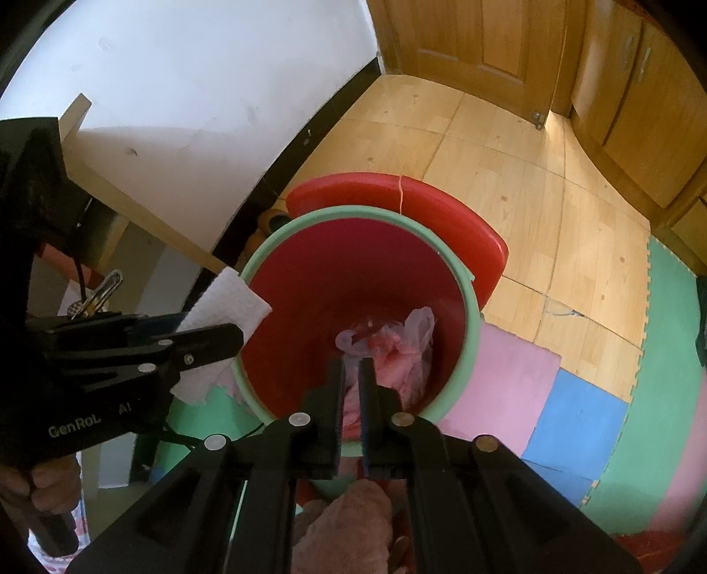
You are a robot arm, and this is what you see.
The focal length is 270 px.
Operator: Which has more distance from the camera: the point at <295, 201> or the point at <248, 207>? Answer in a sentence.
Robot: Of the point at <248, 207> and the point at <295, 201>, the more distant from the viewpoint is the point at <248, 207>.
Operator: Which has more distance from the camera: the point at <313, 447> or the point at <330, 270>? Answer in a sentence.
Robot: Of the point at <330, 270> and the point at <313, 447>, the more distant from the viewpoint is the point at <330, 270>.
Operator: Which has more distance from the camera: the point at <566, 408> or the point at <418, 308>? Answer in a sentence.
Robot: Of the point at <418, 308> and the point at <566, 408>, the more distant from the viewpoint is the point at <566, 408>.
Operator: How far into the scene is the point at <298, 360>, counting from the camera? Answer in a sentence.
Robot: From the lens, the point at <298, 360> is about 366 mm away.
